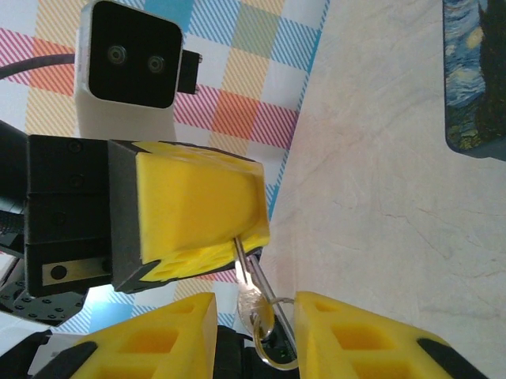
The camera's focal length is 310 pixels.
* **measured fingertip distance to the key at column 251, row 288:** 0.6 cm
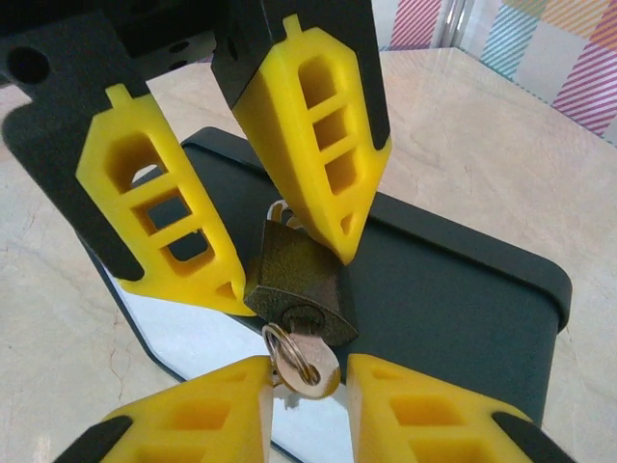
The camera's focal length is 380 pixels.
* **measured fingertip distance to the padlock at column 295, row 280:** 2.4 cm
